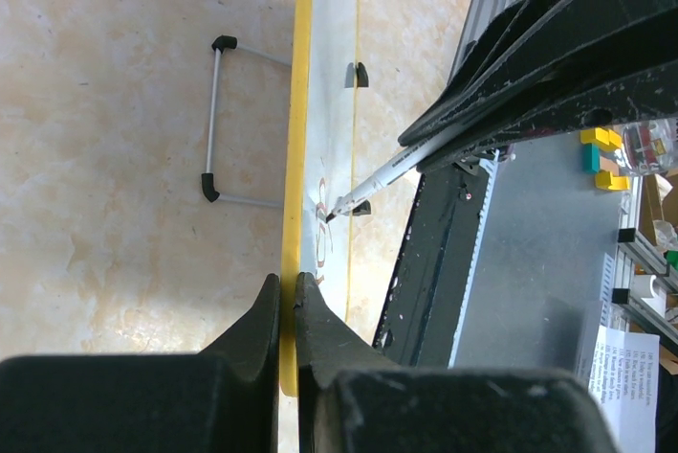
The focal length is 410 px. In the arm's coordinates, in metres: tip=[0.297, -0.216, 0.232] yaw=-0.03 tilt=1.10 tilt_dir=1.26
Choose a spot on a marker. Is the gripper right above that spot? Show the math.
Marker: pixel (414, 153)
Going straight down, the gripper lands at: (160, 290)
Error right in the image: about 0.073 m
Error up in the image: about 0.064 m
Image right, in the arm's axes = (cos(yaw), sin(yaw)) = (cos(-0.03), sin(-0.03)) = (1.000, -0.030)
Image up, in the arm's axes = (-sin(yaw), cos(yaw)) = (0.030, 1.000)
Move = error right * image right + error up * image up = 0.073 * (1.000, -0.030) + 0.064 * (0.030, 1.000) = (0.075, 0.062) m
Goal = tip + move = (0.297, -0.216) + (0.075, 0.062) = (0.372, -0.154) m
Distance to move = sqrt(0.075^2 + 0.062^2) = 0.097 m
Lined up (within 0.02 m)? 0.097 >= 0.02, so no
